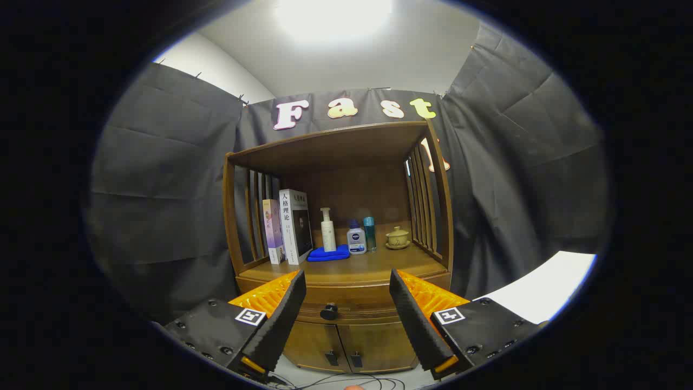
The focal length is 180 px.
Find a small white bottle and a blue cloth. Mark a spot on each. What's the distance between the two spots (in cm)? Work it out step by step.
Small white bottle: pixel (354, 234), depth ~ 58.1 cm
Blue cloth: pixel (318, 255), depth ~ 54.0 cm
Gap in the image plane ~ 13.7 cm
Depth gap = 58.1 - 54.0 = 4.1 cm
Distance = sqrt(gap in the image plane**2 + depth gap**2) = sqrt(13.7**2 + 4.1**2) = 14.3 cm
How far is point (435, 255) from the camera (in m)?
0.408
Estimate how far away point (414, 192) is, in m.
0.577
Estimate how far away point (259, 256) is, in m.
0.527
